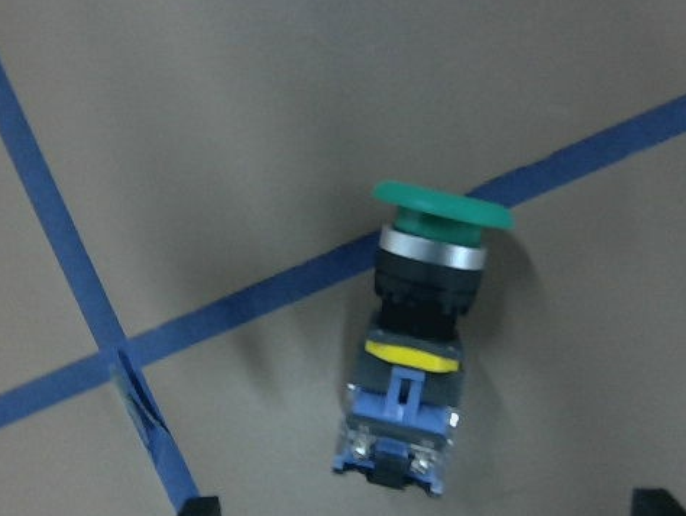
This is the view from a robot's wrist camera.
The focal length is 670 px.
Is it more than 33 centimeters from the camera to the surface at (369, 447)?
No.
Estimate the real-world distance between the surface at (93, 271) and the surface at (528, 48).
Around 15.3 centimeters.
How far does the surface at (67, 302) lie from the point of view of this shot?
Around 22.2 centimeters.
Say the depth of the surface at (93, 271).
Around 22.0 centimeters.
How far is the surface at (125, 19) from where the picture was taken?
Around 21.2 centimeters.
